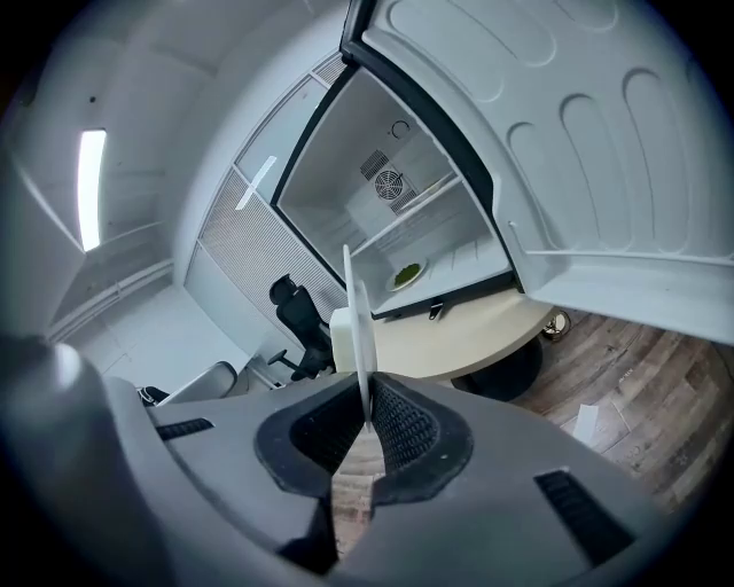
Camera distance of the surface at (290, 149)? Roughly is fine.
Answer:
4 feet
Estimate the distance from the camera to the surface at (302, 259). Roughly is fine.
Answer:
5 feet
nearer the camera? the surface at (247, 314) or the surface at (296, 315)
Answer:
The surface at (296, 315)
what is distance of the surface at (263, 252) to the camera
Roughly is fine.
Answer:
5 feet
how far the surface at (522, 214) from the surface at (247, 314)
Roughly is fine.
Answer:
9 feet
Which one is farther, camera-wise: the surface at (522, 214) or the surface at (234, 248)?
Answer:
The surface at (234, 248)
